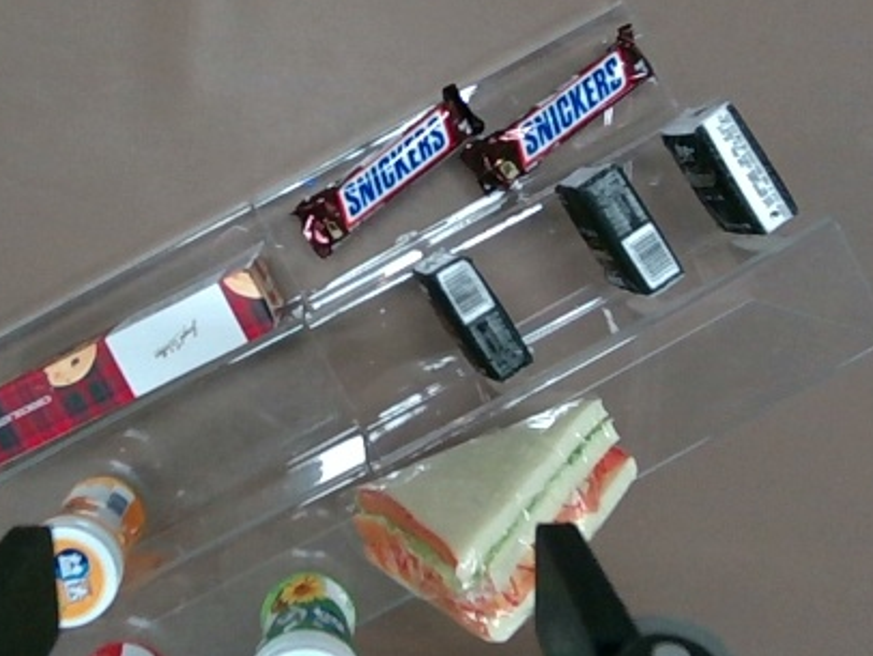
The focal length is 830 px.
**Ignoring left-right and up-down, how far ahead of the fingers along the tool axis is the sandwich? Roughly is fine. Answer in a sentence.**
The sandwich lies ahead of the gripper tips, along the gripper axis, by 8 inches.

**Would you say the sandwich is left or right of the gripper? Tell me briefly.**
The sandwich lies to the gripper's right.

